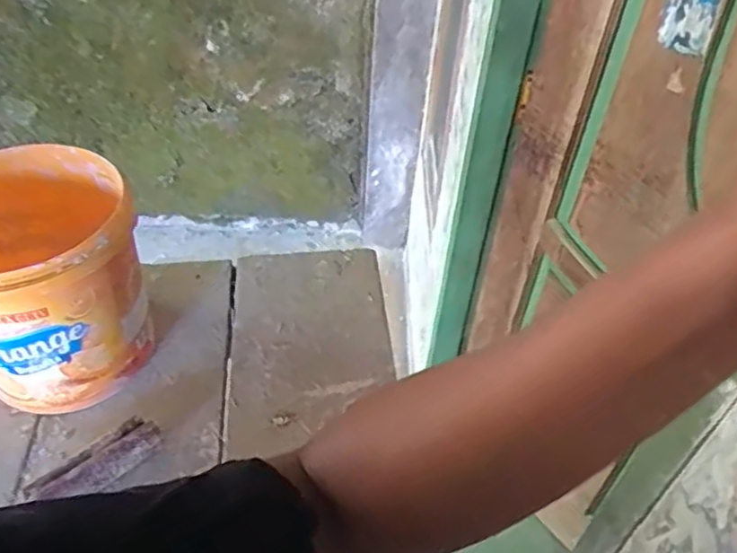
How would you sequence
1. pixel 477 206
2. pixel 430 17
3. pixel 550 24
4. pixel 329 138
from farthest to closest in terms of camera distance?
pixel 329 138 → pixel 430 17 → pixel 477 206 → pixel 550 24

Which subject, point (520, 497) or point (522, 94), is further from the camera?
point (522, 94)

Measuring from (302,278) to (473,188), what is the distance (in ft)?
2.566

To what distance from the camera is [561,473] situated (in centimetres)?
27.1

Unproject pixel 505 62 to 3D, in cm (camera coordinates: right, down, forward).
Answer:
(22.9, -35.8, 110.2)

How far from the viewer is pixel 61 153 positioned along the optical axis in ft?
1.605

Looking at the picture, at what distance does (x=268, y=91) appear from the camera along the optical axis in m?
1.879

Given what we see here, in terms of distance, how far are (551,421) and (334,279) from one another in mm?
385

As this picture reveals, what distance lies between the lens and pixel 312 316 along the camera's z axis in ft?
1.939

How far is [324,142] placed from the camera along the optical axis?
6.708 feet

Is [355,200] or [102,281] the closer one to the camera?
[102,281]

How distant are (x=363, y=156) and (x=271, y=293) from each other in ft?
5.024

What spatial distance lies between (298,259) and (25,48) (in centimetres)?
143.8

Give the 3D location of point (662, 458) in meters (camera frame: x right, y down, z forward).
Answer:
(0.192, 0.120, 0.439)

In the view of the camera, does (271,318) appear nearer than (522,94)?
Yes

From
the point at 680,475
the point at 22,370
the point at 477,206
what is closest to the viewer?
the point at 680,475

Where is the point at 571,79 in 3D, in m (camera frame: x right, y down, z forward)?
(0.312, -0.304, 1.022)

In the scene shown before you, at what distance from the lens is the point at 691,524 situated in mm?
404

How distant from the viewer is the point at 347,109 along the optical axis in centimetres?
197.7

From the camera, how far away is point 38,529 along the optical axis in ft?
0.832

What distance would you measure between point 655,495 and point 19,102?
1.903m

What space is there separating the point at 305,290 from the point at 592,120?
0.650m

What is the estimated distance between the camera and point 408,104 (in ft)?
6.157
